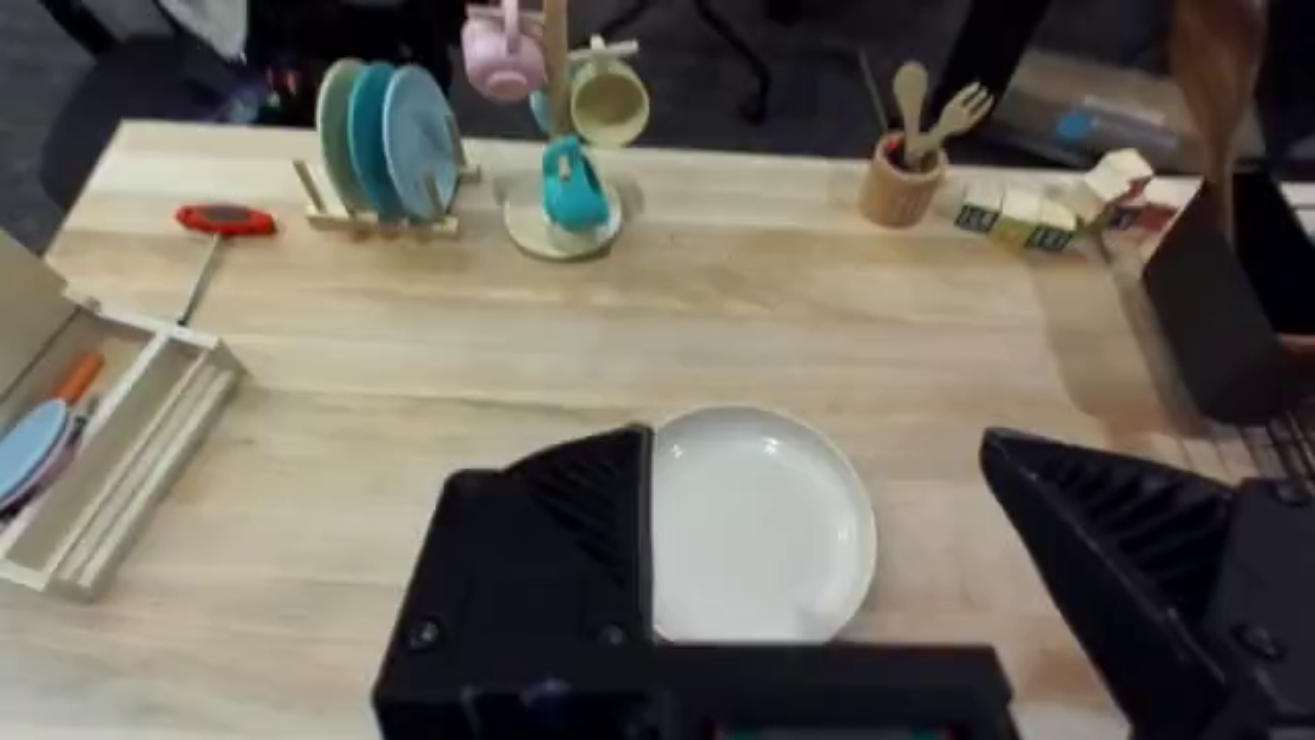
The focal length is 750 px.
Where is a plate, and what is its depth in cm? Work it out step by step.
Pixel: (418, 112)
Endpoints: (410, 66), (428, 219)
Span in the image = √((428 − 410)² + (219 − 66)²) = 154 px
Physical span ≈ 11.7 cm
Distance = focal length × physical span / span in the image = 750 × 11.7 / 154 = 57.0 cm
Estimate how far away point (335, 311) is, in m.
0.593
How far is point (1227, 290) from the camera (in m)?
0.495
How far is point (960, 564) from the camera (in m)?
0.506
